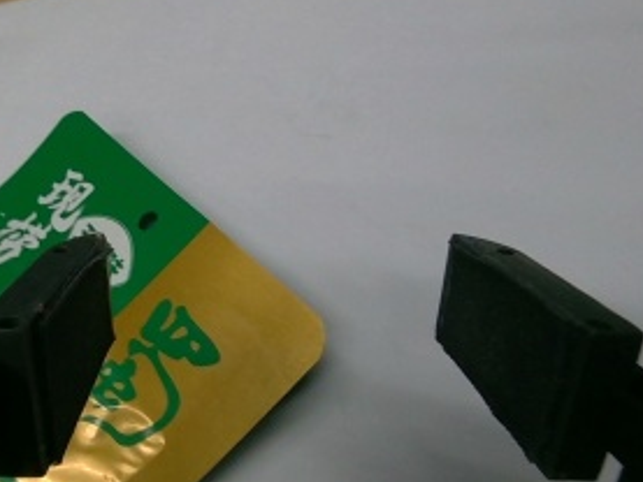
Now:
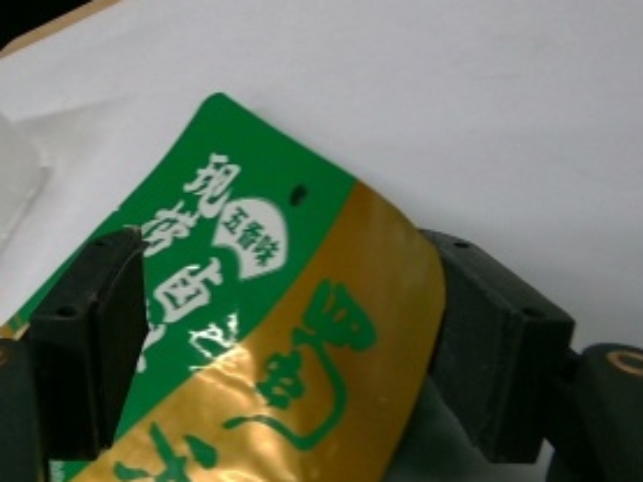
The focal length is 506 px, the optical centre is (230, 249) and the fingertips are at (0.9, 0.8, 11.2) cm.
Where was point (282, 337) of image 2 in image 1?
[118, 346]
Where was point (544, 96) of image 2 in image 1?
[349, 155]
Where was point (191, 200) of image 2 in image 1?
[44, 213]
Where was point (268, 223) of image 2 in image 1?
[115, 242]
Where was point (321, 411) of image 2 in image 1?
[150, 415]
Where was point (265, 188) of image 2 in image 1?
[117, 209]
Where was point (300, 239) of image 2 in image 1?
[145, 260]
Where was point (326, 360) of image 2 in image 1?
[161, 370]
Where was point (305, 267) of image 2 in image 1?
[147, 286]
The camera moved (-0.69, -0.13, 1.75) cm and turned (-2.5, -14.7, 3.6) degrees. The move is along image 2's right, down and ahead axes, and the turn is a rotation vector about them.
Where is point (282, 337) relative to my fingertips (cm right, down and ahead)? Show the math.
In image 1: (118, 346)
Lens distortion: small
Corrected for the turn = (118, 346) rotated by (2.5, 14.7, -3.6) degrees = (255, 324)
Parallax in x = 255 - 282 = -27 px
Pixels from centre = 255 - 230 = 25 px
Depth = (focal length * move right - pixels from centre * move ahead) / parallax = (506 * (-0.69) - 25 * 1.75) / (-27) = (-349.14 - 43.75) / (-27) = -392.89 / (-27) = 14.6 cm
Right of the camera = (x - centre x) * depth / focal length = (282 - 230) * 14.6 / 506 = 1.5 cm
Down from the camera = (y - centre y) * depth / focal length = (337 - 249) * 14.6 / 506 = 2.5 cm
From the fingertips = (right, down, depth) - fingertips = (1.5, 2.5, 14.6) - (0.9, 0.8, 11.2) = (0.6, 1.7, 3.4) cm
Is that point where the fingertips would close? no
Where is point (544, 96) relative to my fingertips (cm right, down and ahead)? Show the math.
In image 1: (349, 155)
Lens distortion: small
Corrected for the turn = (349, 155) rotated by (2.5, 14.7, -3.6) degrees = (492, 109)
Parallax in x = 492 - 544 = -52 px
Pixels from centre = 492 - 230 = 262 px
Depth = (focal length * move right - pixels from centre * move ahead) / parallax = (506 * (-0.69) - 262 * 1.75) / (-52) = (-349.14 - 458.5) / (-52) = -807.64 / (-52) = 15.5 cm
Right of the camera = (x - centre x) * depth / focal length = (544 - 230) * 15.5 / 506 = 9.6 cm
Down from the camera = (y - centre y) * depth / focal length = (96 - 249) * 15.5 / 506 = -4.7 cm
From the fingertips = (right, down, depth) - fingertips = (9.6, -4.7, 15.5) - (0.9, 0.8, 11.2) = (8.7, -5.5, 4.3) cm
Is that point where the fingertips would close? no
